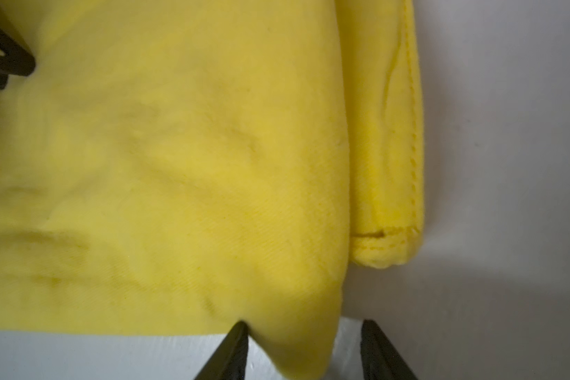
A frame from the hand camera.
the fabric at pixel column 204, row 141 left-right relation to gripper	left
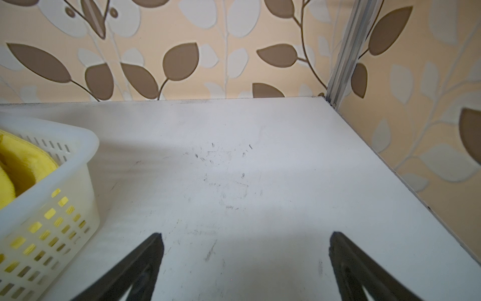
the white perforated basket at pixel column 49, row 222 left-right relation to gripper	left
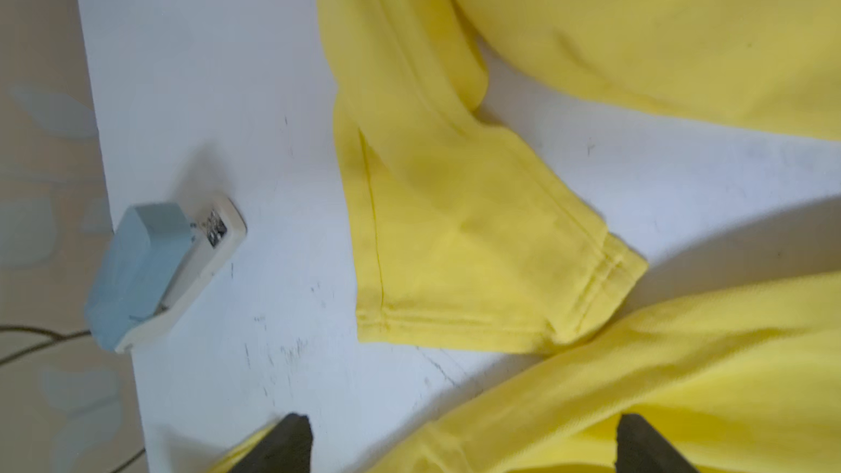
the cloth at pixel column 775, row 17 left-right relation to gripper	right
